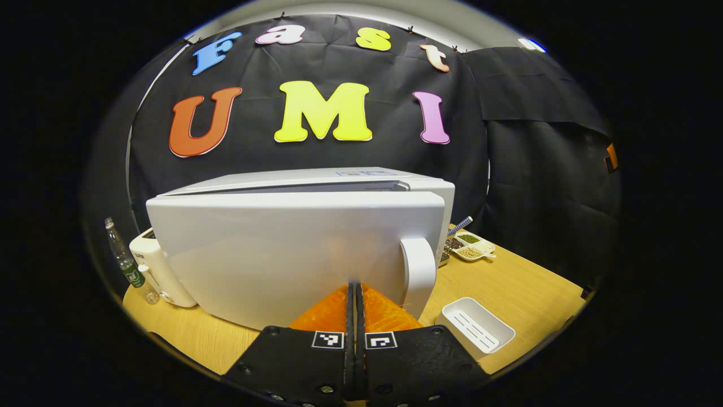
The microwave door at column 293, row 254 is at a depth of 12.0 cm.
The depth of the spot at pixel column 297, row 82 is 48.8 cm.
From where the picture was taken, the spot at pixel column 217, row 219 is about 10.4 cm away.
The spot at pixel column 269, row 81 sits 44.3 cm from the camera.
